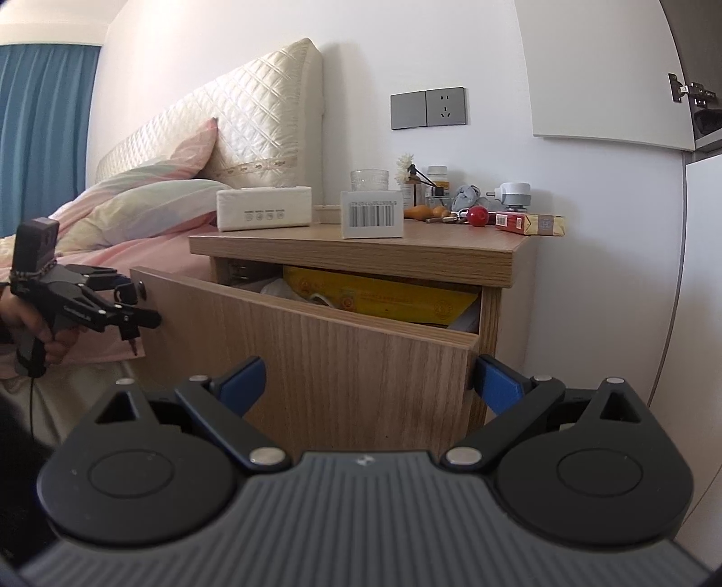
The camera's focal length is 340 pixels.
[request] Would you say the point at <370, 37> lies more than 200 cm from where the camera is? Return a boolean.
[reply] False
[request] Would you say the point at <368, 393> lies more than 20 cm from where the camera is? Return a boolean.
[reply] False
[request] Would you say the point at <465, 446> lies more than 8 cm from where the camera is? Return a boolean.
[reply] False
[request] Would you say the point at <379, 166> lies more than 40 cm from where the camera is? Return a boolean.
[reply] True
[request] Would you say the point at <126, 413> lies more than 14 cm from where the camera is? Return a boolean.
[reply] False
[request] Would you say the point at <516, 156> lies more than 120 cm from where the camera is? Return a boolean.
[reply] False
